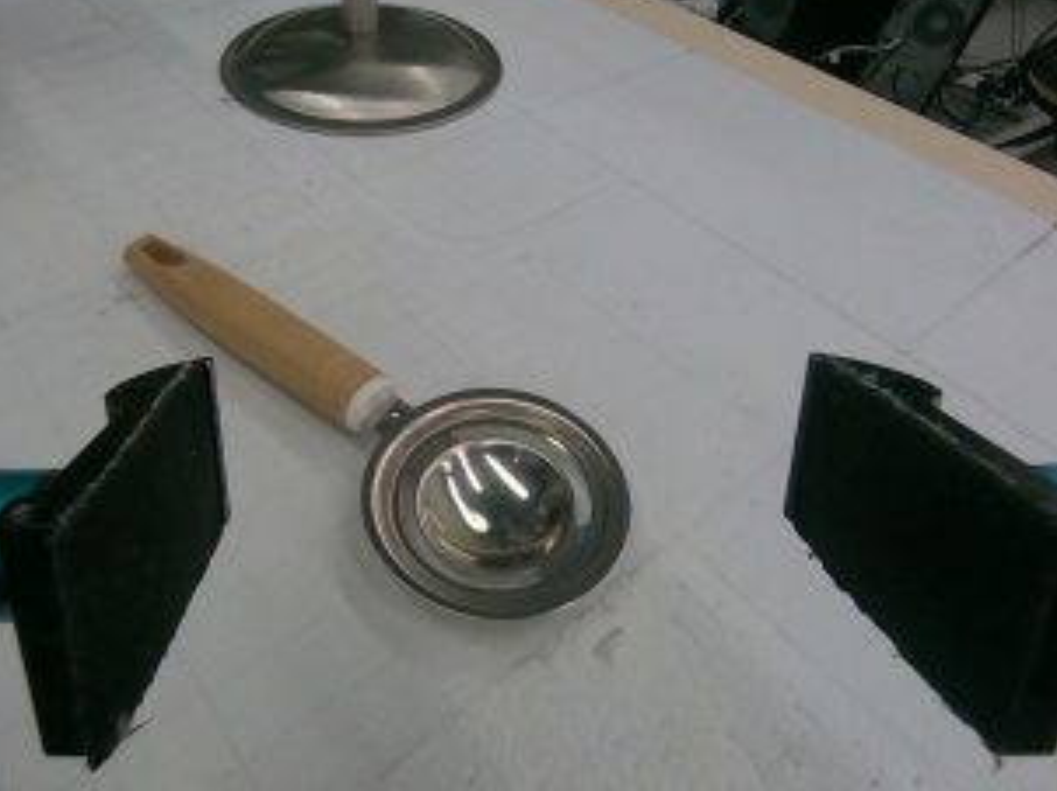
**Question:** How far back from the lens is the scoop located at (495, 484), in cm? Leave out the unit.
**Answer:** 21.3

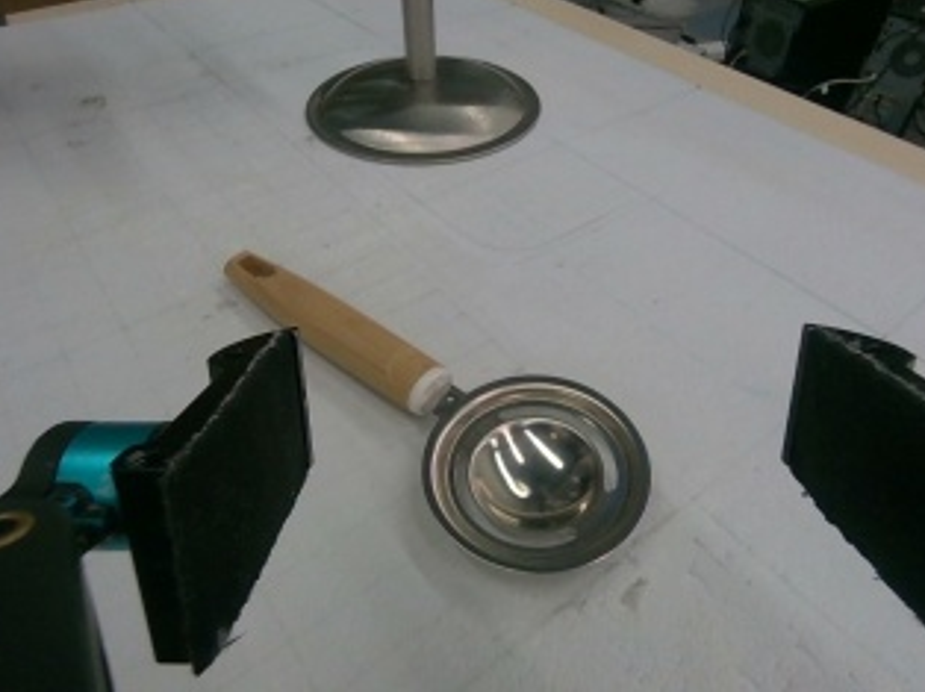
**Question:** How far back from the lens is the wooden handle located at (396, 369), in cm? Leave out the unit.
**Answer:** 22.2

